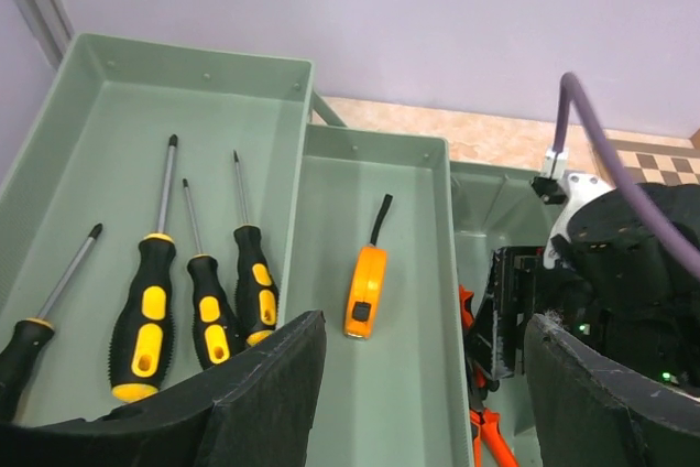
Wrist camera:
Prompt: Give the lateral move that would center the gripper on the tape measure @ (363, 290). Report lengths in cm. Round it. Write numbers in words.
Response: Left by four centimetres

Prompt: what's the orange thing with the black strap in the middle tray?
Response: a tape measure

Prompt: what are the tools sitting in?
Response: They're in grey-green plastic trays of what looks like an open toolbox.

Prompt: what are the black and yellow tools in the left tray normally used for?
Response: They're used for turning screws to tighten or loosen them.

